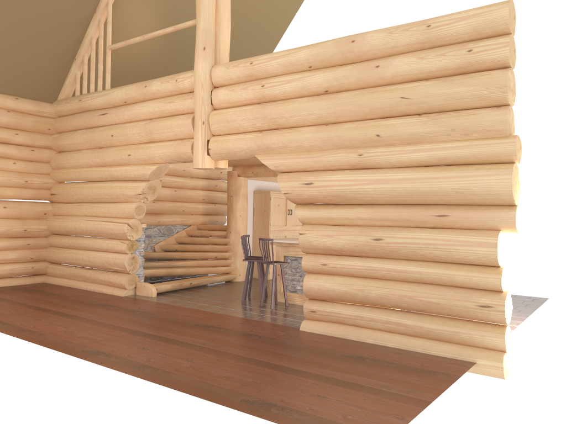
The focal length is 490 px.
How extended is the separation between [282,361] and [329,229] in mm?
2247

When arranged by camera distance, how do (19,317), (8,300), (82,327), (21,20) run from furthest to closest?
(21,20)
(8,300)
(19,317)
(82,327)

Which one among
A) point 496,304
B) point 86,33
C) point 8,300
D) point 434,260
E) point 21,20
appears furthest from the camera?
point 86,33

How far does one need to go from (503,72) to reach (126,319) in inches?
261

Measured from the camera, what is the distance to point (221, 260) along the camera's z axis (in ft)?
41.5

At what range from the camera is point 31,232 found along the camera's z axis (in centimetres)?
1165

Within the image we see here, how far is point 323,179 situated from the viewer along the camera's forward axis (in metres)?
7.41

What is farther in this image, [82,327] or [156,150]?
[156,150]

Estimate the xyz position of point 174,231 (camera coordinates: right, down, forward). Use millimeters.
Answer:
(-2895, 523, 13064)

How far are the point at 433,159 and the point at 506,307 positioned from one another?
81.3 inches

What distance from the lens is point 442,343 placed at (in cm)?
636

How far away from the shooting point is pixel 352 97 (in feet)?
23.6

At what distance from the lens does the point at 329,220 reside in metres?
7.50

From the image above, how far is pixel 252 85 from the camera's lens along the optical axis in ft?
27.5

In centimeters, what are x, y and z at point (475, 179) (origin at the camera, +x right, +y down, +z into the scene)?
(239, -40, 609)

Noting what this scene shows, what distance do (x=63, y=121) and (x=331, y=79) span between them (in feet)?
24.4

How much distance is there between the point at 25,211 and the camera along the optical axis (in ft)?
38.1

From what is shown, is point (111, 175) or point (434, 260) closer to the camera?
point (434, 260)

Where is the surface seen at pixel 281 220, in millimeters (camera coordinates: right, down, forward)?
(-54, 225, 13748)

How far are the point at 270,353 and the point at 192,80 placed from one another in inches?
213

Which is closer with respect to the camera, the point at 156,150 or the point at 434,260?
the point at 434,260

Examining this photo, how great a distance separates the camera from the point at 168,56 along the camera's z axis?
1332 centimetres

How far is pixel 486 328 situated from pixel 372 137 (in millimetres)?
2947
